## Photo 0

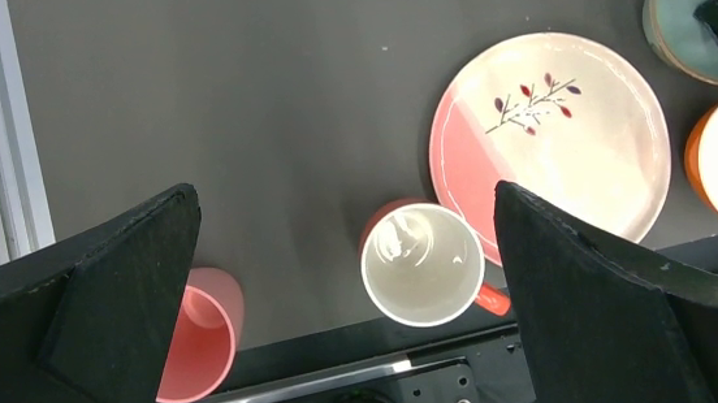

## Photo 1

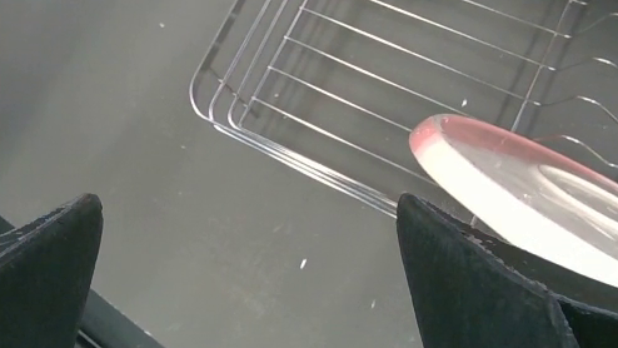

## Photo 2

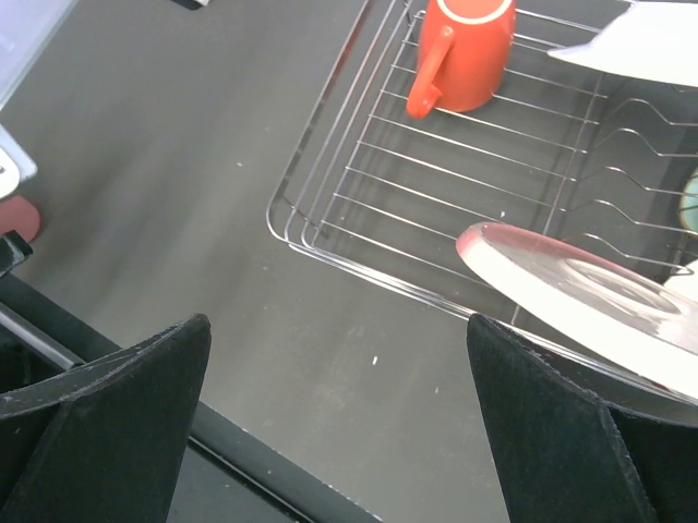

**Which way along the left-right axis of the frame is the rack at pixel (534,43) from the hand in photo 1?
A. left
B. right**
B.

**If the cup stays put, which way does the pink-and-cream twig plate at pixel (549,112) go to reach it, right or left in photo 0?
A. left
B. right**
A.

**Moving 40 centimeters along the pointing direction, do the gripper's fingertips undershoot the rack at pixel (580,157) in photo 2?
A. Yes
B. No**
B.

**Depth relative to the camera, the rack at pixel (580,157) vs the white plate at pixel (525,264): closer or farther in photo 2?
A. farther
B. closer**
A.

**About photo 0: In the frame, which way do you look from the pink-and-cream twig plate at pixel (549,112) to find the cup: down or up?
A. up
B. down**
B.

